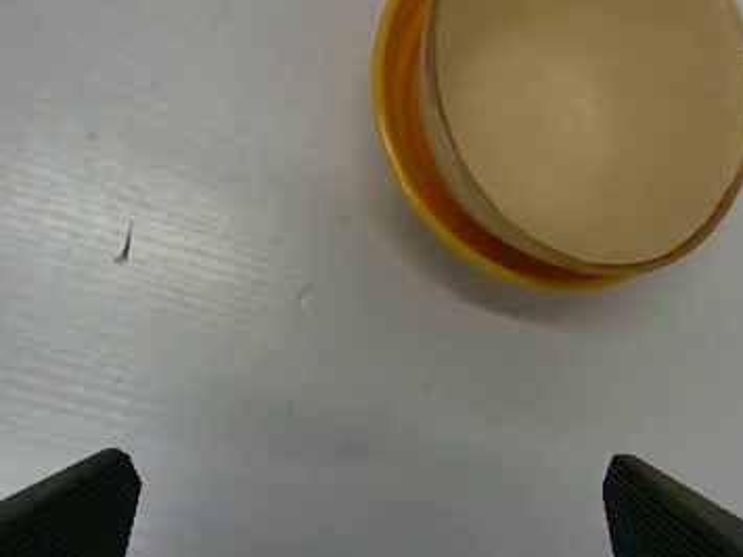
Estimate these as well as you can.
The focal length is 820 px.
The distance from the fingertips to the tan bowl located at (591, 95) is 199 mm.
